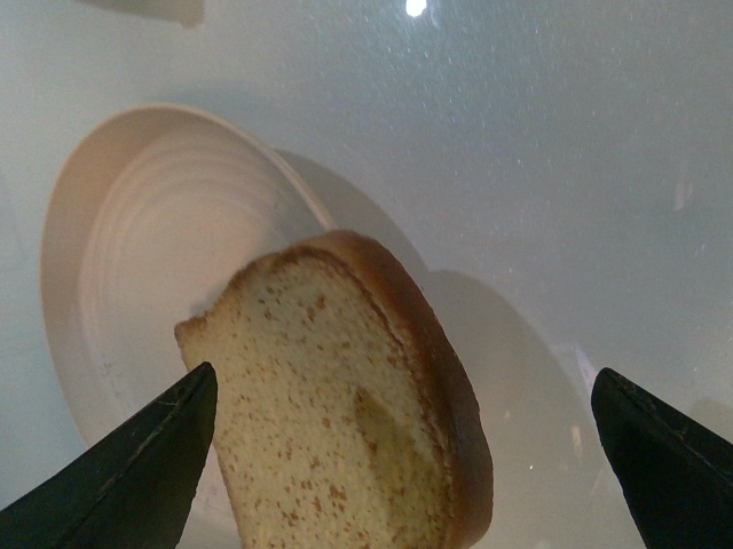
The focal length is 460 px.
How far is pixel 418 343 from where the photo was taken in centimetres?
11.5

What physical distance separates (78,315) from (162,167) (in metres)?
0.11

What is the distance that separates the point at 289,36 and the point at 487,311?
14.4 centimetres

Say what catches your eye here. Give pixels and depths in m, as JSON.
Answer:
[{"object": "bread", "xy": [344, 402], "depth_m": 0.135}]

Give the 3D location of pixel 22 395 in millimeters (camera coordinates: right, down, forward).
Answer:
(-286, 96, 376)

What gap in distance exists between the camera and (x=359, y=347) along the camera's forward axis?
127 mm

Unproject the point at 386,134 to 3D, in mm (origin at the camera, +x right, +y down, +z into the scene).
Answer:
(8, -57, 180)

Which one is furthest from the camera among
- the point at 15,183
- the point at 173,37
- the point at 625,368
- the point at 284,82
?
the point at 15,183

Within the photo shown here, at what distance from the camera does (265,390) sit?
0.545 feet

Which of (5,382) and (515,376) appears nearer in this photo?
(515,376)

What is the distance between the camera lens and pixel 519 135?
0.510ft

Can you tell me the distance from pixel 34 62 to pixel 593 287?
1.200 feet

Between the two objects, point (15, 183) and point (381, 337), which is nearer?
point (381, 337)

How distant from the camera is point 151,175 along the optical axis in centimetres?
22.8

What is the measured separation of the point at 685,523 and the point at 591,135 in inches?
4.42

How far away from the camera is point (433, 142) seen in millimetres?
171

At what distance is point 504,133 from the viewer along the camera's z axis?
0.16 meters

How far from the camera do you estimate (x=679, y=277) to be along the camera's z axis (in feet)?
0.45
